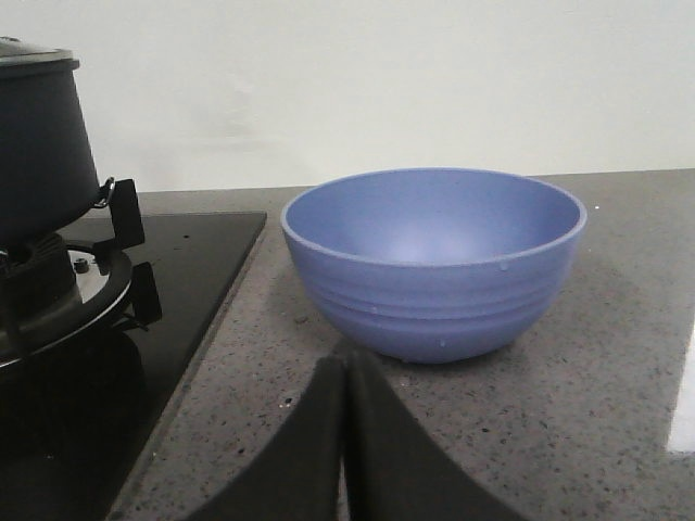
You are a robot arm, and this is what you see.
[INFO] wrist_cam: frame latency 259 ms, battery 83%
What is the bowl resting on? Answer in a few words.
A speckled countertop
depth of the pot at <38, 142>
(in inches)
Approx. 11 inches.
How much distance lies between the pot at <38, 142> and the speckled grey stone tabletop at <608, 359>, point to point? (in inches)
Approx. 12 inches.
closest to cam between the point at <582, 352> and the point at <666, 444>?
The point at <666, 444>.
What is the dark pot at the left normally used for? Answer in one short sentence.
It is used for cooking food.
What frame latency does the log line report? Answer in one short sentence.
The frame latency is 259 ms.
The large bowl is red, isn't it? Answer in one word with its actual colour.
Blue
